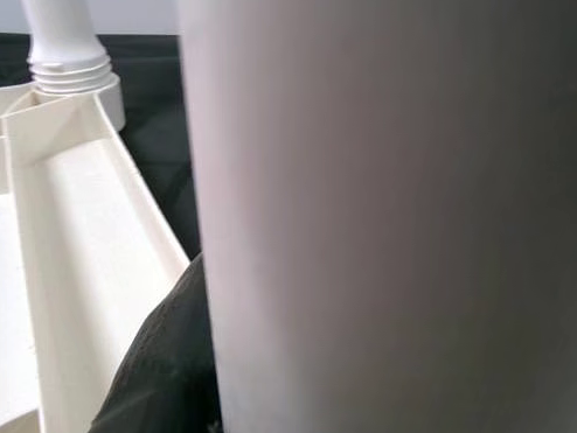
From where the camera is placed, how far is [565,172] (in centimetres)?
4.4

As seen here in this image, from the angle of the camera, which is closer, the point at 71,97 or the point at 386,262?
the point at 386,262

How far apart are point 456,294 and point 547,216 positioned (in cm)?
1.3

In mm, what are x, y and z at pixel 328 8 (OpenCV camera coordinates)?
(4, -18, 41)

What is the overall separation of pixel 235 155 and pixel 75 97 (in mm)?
370

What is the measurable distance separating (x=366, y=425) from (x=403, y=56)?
0.155ft

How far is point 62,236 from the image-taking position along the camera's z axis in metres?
0.285

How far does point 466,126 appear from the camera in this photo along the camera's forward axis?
0.142 feet

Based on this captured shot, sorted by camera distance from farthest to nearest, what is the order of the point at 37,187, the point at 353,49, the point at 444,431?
the point at 37,187, the point at 444,431, the point at 353,49

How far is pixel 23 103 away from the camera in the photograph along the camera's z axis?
379 millimetres

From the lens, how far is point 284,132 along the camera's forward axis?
0.155 ft

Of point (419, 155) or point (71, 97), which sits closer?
point (419, 155)

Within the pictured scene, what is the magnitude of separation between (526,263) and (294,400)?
34 mm

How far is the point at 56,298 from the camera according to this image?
0.787 ft

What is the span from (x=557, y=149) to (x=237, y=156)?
0.032m

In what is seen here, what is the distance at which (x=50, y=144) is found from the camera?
1.195 feet

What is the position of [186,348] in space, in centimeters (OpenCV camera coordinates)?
(-1.4, 1.8, 6.5)

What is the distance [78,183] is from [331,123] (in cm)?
32.8

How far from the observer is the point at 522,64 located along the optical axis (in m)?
0.040

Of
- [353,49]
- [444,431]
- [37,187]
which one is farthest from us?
[37,187]

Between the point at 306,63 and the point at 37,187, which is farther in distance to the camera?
the point at 37,187

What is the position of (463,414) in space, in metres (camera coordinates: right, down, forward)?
(0.023, 0.026, 0.061)

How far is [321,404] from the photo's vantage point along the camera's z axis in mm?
63
